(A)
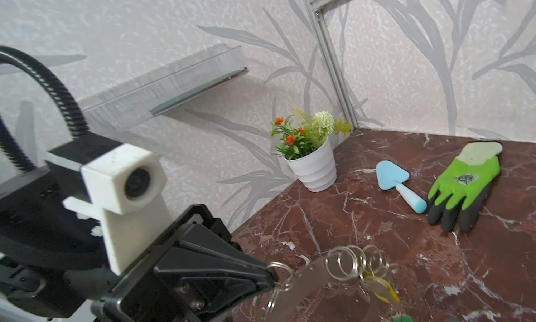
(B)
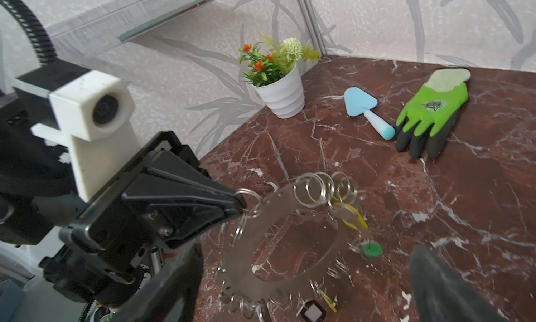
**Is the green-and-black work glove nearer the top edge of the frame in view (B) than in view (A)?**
Yes

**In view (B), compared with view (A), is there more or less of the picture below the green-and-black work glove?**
More

